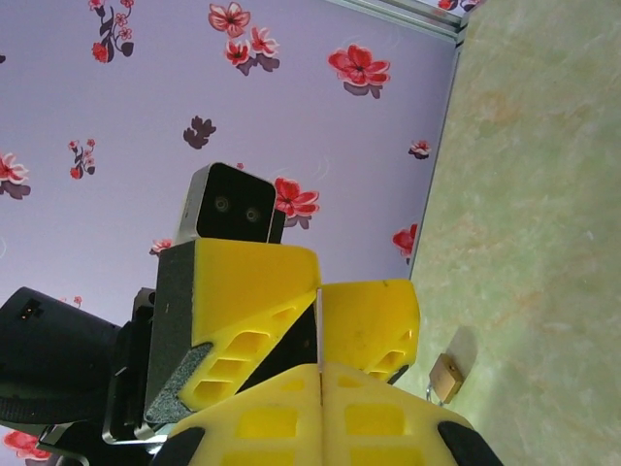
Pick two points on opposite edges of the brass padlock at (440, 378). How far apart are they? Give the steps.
Physical size ≈ 4.6 cm
Edges: (429, 373), (460, 388)
Size in pixels = √((460 - 429)² + (388 - 373)²) = 34 px
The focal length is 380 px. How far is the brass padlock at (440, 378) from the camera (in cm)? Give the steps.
Distance from the camera = focal length × physical size / size in pixels = 380 × 4.6 / 34 = 51.4 cm
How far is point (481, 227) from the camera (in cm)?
48.4
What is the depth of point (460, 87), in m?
0.601
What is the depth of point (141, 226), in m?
0.645
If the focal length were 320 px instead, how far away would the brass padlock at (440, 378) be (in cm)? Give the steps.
Distance from the camera = focal length × physical size / size in pixels = 320 × 4.6 / 34 = 43.3 cm
